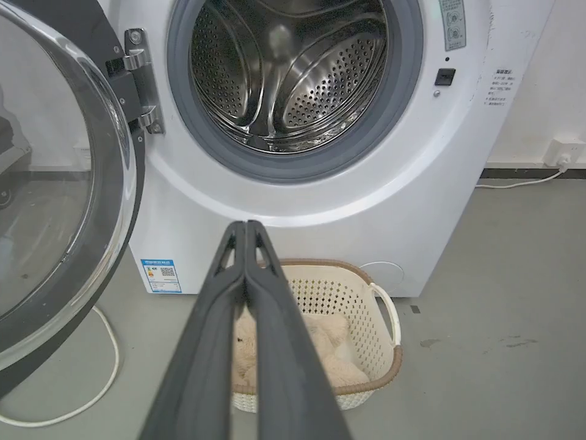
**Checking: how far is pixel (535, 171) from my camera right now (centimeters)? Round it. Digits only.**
115

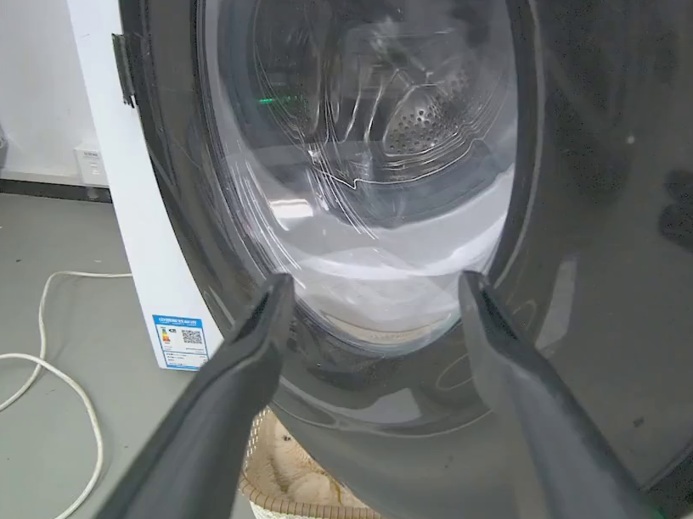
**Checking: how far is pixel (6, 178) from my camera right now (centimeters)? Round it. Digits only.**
116

